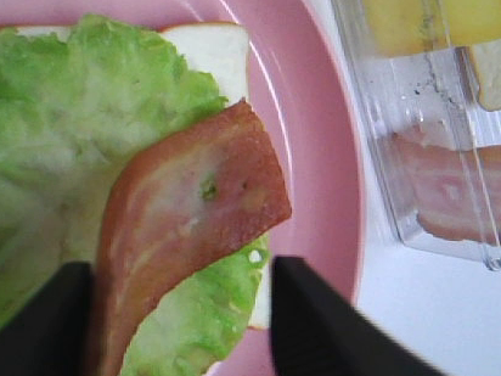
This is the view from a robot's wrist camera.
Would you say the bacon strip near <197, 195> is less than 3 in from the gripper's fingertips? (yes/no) yes
